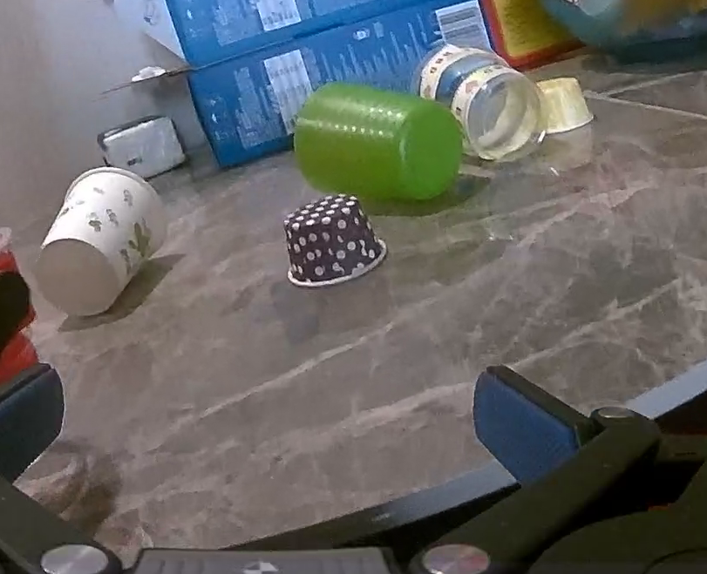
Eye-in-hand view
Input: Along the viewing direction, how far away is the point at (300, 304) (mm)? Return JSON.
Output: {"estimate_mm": 263}
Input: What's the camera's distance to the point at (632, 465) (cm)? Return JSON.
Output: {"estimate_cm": 8.2}
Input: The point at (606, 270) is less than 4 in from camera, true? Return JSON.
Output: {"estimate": false}
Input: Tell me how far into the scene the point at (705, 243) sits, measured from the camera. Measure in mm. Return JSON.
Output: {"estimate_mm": 191}
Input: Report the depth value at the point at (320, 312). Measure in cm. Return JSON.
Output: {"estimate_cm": 25.1}
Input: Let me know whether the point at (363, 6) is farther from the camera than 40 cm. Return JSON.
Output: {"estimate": true}
